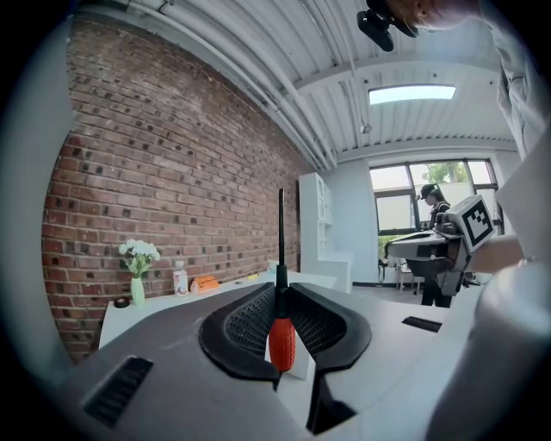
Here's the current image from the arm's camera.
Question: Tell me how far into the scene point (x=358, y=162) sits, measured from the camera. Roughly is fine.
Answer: 2.5 m or so.

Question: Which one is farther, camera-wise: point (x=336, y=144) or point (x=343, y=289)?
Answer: Point (x=336, y=144), it's more distant.

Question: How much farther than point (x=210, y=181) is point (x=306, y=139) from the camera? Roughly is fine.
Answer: 1.1 m.

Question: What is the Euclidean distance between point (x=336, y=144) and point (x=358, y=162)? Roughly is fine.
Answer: It's about 0.6 m.

